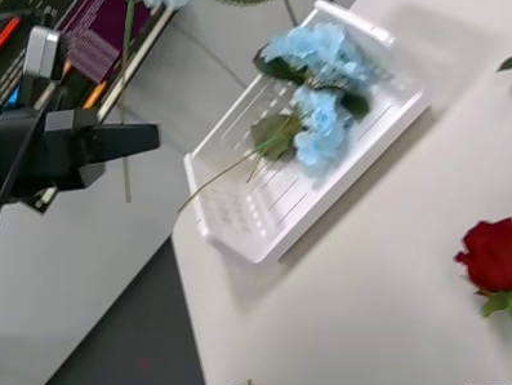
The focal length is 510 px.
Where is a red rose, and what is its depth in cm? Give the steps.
Position in the image: (506, 256)
Edges: (495, 224), (495, 291)
Size in pixels = 291 - 224 = 67 px
Real size ≈ 5.6 cm
Depth = focal length * real size / size in pixels = 510 * 5.6 / 67 = 42.6 cm
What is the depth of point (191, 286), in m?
0.906
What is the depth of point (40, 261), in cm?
271.0
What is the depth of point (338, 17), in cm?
75.0
